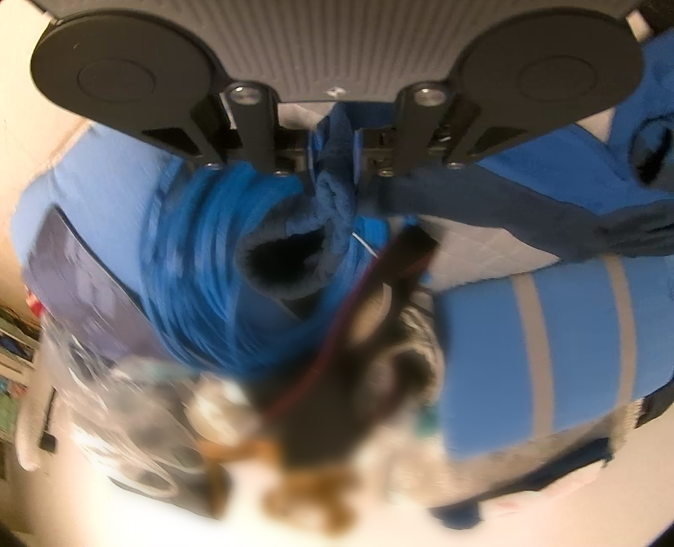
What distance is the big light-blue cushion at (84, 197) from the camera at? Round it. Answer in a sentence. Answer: The big light-blue cushion at (84, 197) sits 22 cm from the camera.
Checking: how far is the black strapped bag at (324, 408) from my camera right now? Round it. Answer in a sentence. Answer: In camera coordinates, the black strapped bag at (324, 408) has a depth of 42 cm.
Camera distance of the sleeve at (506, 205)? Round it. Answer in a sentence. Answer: Seen from the camera, the sleeve at (506, 205) lies at a depth of 34 cm.
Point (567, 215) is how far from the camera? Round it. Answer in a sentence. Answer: In this image, the depth of point (567, 215) is roughly 36 cm.
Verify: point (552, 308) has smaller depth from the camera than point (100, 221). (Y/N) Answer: N.
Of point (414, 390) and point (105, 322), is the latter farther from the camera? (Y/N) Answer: N.
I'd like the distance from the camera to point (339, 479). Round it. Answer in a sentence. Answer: The range from the camera to point (339, 479) is 67 cm.
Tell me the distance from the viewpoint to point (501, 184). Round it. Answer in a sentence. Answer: Point (501, 184) is at a depth of 31 cm.
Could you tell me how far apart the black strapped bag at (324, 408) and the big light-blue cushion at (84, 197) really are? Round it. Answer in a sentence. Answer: The direct distance between the black strapped bag at (324, 408) and the big light-blue cushion at (84, 197) works out to 41 cm.
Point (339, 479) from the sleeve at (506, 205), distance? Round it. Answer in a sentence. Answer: Taking depth into account, point (339, 479) and the sleeve at (506, 205) are 75 cm apart.
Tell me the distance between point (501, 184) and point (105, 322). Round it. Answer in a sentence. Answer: Between point (501, 184) and point (105, 322), the distance is 49 cm.
